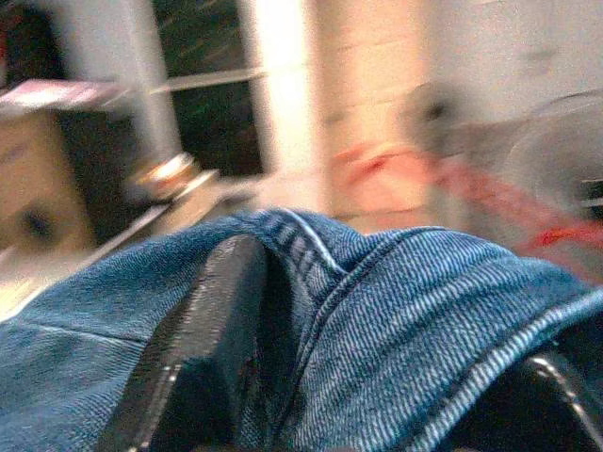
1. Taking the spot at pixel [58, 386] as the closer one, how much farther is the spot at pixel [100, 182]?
85.7 centimeters.
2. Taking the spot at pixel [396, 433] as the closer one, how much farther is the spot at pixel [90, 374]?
4.3 centimeters.
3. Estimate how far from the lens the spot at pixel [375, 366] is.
6.9 centimeters.
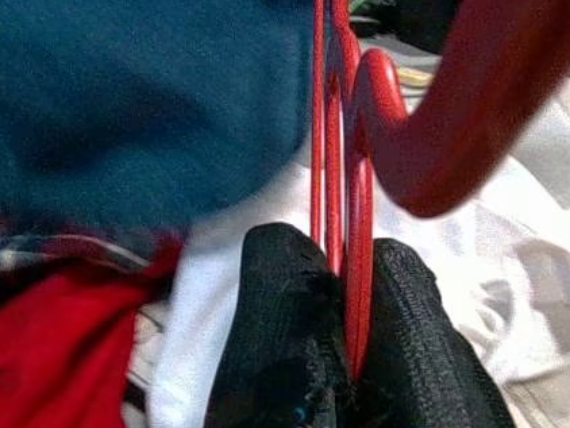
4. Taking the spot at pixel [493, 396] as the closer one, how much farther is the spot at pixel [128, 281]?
18.8 centimeters.
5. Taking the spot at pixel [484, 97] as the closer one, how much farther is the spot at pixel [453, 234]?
21.0 centimeters.
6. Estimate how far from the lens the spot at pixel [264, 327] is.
6.6 centimeters.
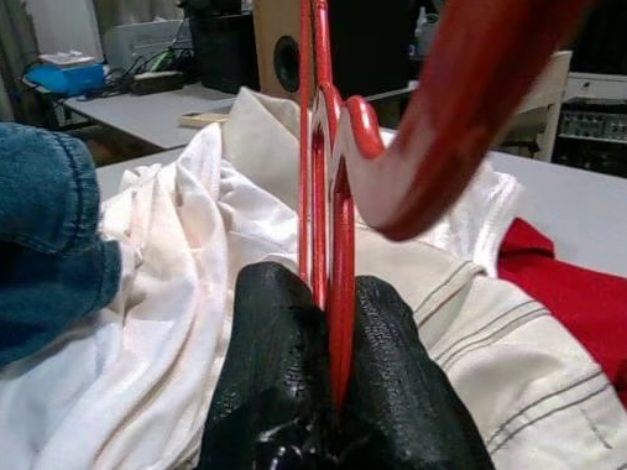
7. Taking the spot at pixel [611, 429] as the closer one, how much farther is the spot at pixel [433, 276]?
10.5 centimeters.
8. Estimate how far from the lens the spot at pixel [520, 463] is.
19.2 centimeters.
